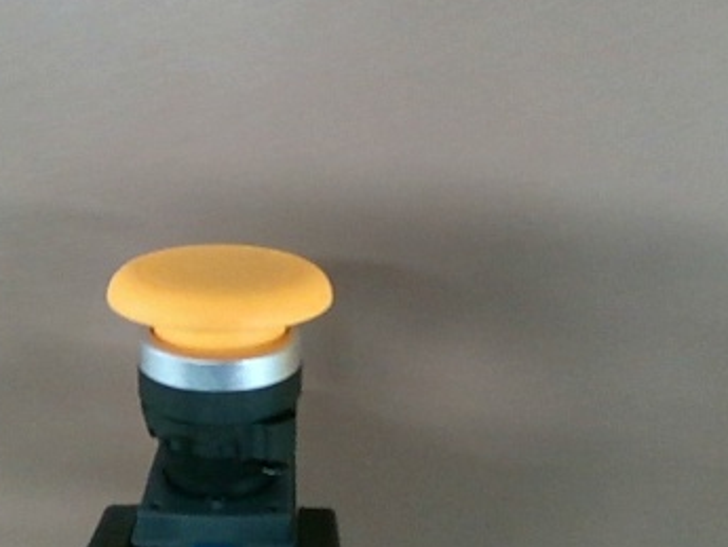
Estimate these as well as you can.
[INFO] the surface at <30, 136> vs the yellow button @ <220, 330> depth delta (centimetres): 6.6
